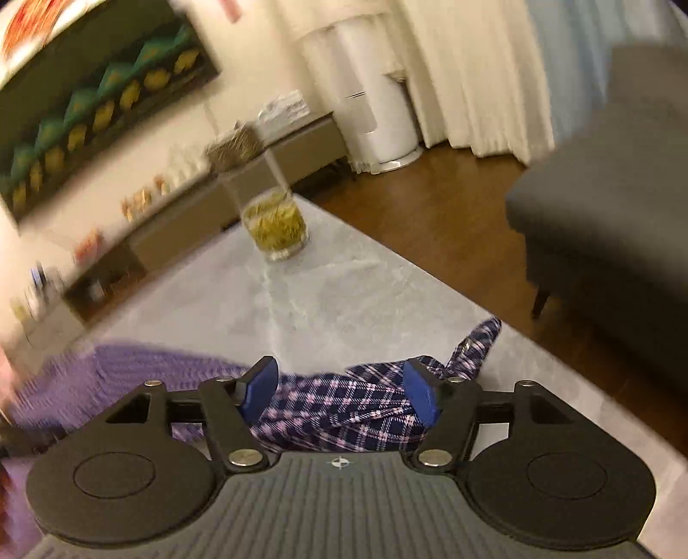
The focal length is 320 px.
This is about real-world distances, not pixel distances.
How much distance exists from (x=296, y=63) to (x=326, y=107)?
1.154ft

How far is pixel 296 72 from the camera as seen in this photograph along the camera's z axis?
1494 mm

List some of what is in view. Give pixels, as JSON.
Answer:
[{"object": "sleeve", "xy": [344, 413]}]

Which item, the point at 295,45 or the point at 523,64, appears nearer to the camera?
the point at 523,64

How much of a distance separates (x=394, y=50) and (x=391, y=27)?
0.406 feet

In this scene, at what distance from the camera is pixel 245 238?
1.549ft

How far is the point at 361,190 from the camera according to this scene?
1547 mm

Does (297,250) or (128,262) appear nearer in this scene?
(297,250)

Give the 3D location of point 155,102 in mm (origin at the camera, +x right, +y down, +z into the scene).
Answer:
(-894, -913, 1199)

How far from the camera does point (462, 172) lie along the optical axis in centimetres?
133.0

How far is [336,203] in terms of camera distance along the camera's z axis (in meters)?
1.53

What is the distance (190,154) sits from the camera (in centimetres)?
140.9

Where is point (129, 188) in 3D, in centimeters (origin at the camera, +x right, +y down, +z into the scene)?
(-110.1, -53.6, 138.3)

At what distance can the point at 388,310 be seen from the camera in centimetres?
25.8

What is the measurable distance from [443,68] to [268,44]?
93.3cm

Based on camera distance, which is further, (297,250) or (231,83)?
(231,83)

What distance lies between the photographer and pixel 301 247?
38.1cm

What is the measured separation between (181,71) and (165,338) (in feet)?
4.94
